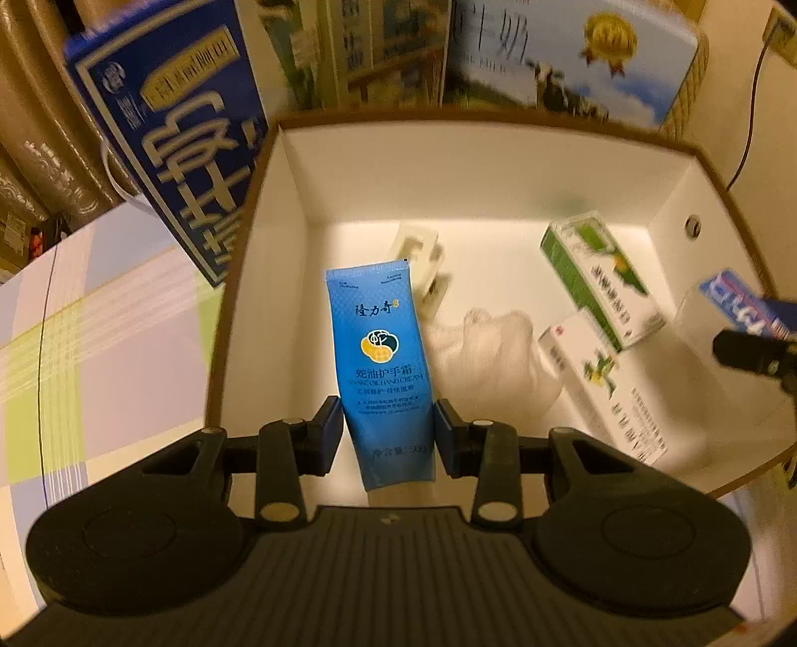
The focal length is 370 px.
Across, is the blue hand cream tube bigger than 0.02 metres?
yes
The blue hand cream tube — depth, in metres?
0.167
